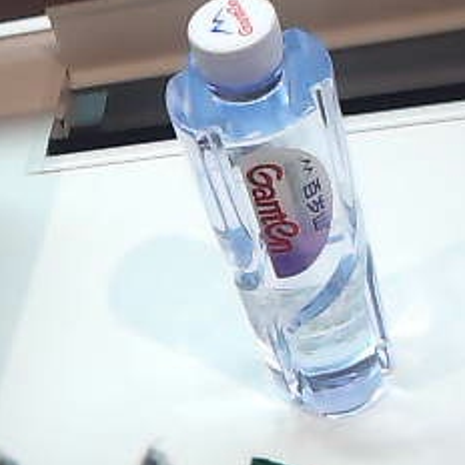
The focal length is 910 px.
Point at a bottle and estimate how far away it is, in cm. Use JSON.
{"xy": [251, 103], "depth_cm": 31.7}
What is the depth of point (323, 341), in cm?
39.9
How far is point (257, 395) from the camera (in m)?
0.467
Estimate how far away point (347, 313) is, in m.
0.393
